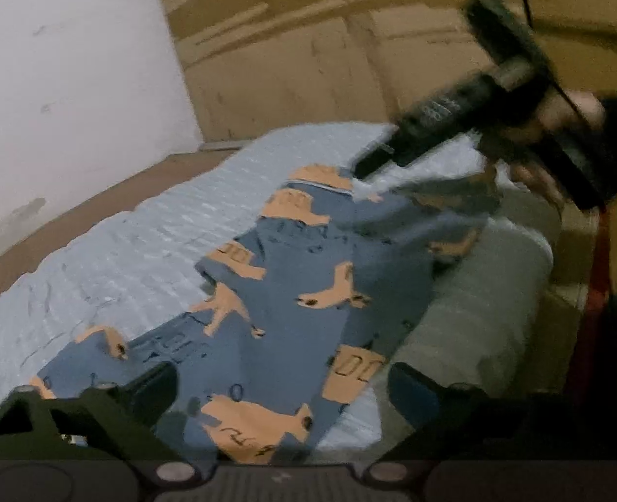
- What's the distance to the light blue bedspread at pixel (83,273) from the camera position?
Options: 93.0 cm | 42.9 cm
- 42.9 cm
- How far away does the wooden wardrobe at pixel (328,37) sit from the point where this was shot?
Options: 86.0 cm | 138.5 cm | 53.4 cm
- 86.0 cm
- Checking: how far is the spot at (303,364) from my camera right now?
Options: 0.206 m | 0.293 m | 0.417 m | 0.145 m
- 0.206 m
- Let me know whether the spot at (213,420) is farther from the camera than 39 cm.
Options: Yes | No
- No
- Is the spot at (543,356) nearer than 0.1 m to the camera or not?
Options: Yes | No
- No
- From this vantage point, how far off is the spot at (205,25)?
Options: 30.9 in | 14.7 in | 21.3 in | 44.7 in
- 44.7 in
